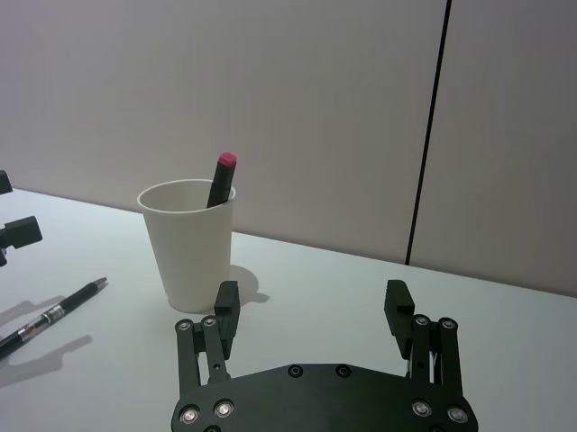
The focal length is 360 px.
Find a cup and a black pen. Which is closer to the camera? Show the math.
Cup: at (189, 233), depth ≈ 29.3 cm
Black pen: at (57, 312), depth ≈ 32.8 cm
Compare the depths: 29.3 < 32.8
Answer: cup
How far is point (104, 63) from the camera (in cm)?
48.4
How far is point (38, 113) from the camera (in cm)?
56.9
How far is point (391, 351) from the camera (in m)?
0.305
